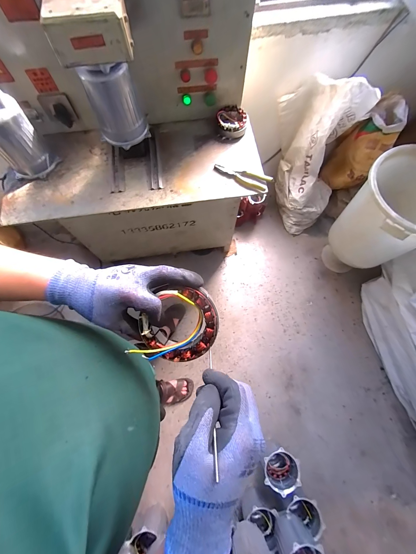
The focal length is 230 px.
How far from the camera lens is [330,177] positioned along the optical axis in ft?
4.752

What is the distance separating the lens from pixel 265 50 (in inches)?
36.38

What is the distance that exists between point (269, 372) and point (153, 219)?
3.424 feet

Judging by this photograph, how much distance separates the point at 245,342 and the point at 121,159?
111.0 cm

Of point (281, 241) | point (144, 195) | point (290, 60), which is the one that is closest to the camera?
point (144, 195)

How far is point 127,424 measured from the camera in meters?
0.290

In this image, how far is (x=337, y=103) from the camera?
97.1 cm

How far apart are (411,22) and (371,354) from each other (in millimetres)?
1536

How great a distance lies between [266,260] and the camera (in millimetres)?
1533

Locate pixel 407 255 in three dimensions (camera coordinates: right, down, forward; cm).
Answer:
(102.3, -11.0, 119.1)

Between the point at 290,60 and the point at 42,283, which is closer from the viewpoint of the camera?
the point at 42,283

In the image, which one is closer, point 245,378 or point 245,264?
point 245,378

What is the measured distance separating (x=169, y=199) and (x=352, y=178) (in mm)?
1141

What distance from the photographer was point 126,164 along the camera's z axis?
2.605 feet

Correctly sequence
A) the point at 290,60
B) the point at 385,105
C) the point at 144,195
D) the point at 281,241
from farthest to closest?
1. the point at 281,241
2. the point at 385,105
3. the point at 290,60
4. the point at 144,195

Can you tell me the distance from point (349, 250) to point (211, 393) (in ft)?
4.089

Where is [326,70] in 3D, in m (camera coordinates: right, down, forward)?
(0.527, -0.922, 1.035)

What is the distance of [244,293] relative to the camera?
1.463 m

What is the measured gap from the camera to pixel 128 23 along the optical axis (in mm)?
486

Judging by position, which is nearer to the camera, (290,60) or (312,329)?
(290,60)

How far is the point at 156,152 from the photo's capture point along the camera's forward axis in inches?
31.77

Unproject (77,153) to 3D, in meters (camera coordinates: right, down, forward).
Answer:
(-0.452, -0.431, 0.806)

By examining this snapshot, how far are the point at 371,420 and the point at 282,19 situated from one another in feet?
6.043
